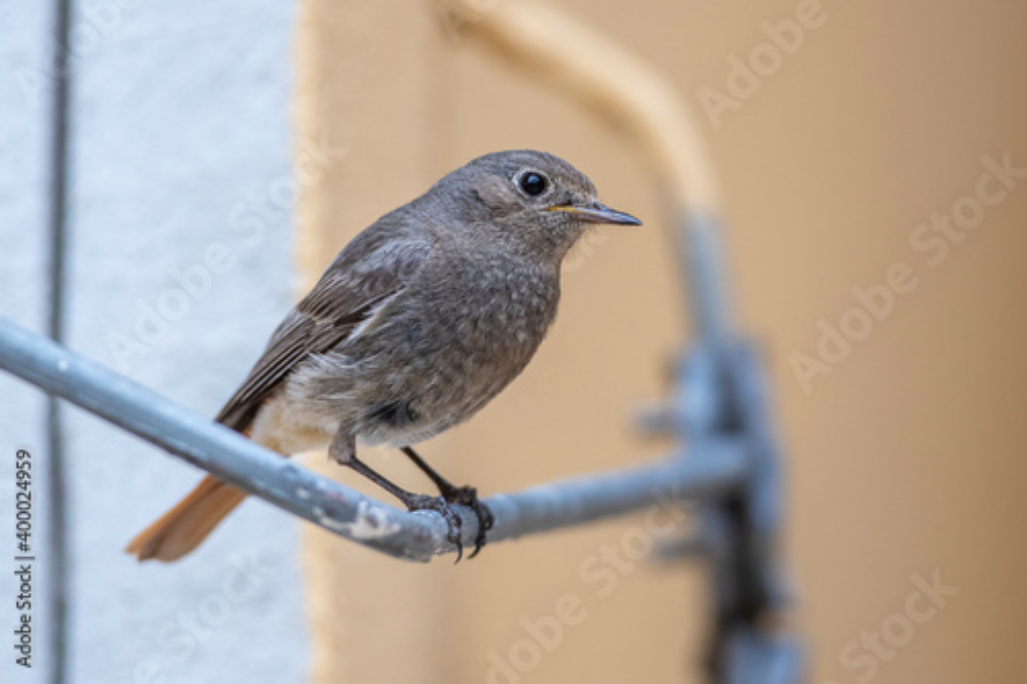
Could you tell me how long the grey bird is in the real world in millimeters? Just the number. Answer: 126
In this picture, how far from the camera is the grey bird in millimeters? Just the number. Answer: 437
